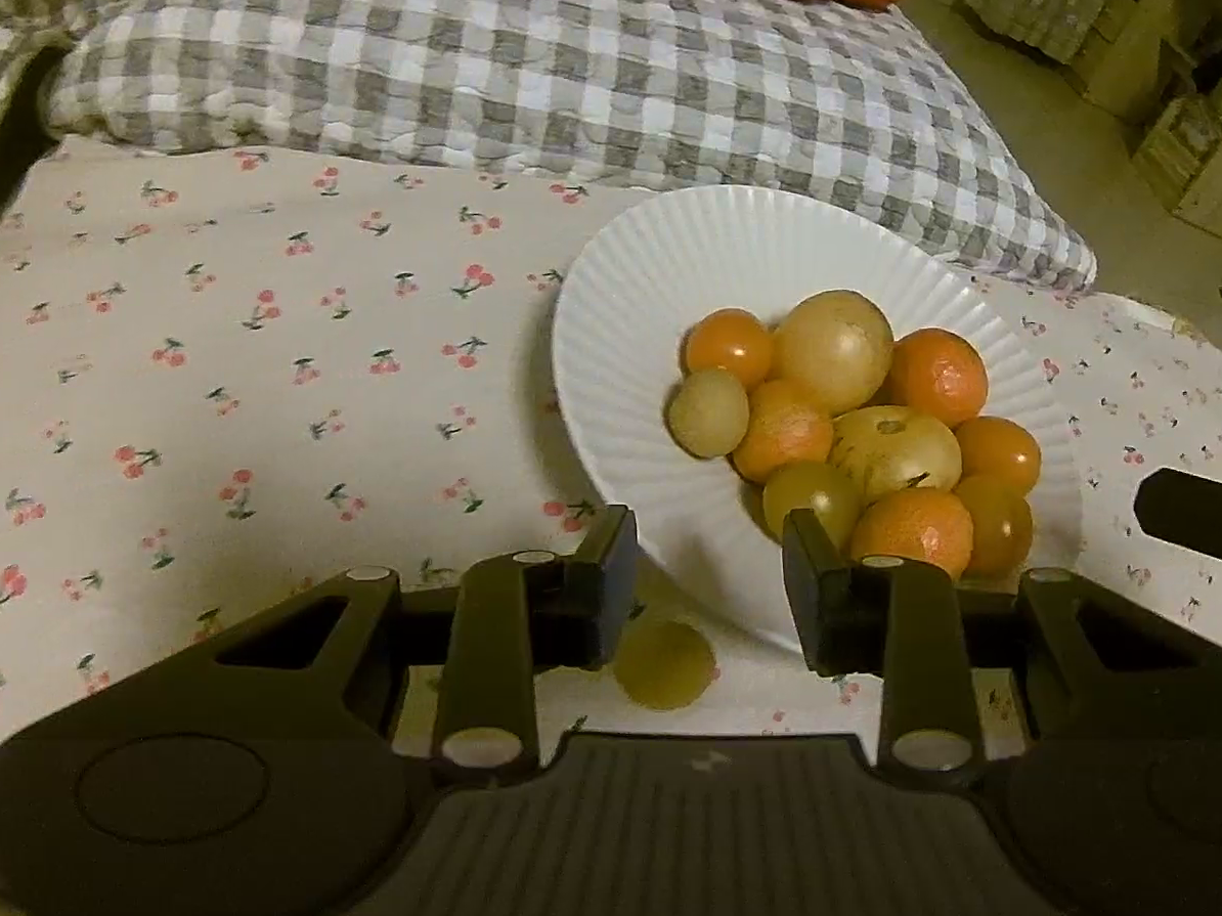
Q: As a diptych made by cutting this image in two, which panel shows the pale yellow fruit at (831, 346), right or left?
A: right
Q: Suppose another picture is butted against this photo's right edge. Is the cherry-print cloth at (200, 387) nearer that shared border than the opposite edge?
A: no
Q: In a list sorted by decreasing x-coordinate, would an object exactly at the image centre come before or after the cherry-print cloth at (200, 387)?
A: before
